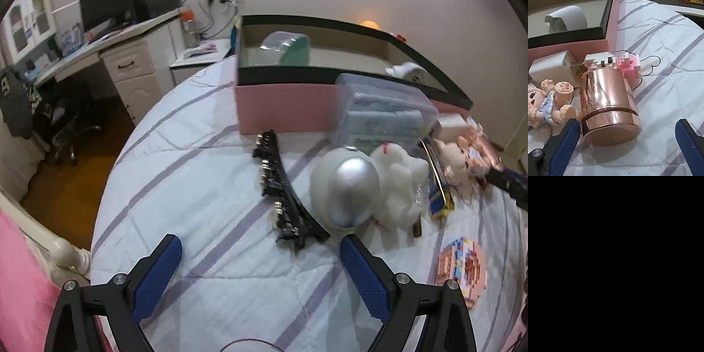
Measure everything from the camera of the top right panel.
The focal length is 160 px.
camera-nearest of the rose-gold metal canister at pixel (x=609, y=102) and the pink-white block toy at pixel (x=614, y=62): the rose-gold metal canister
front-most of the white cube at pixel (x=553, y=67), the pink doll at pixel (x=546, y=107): the pink doll
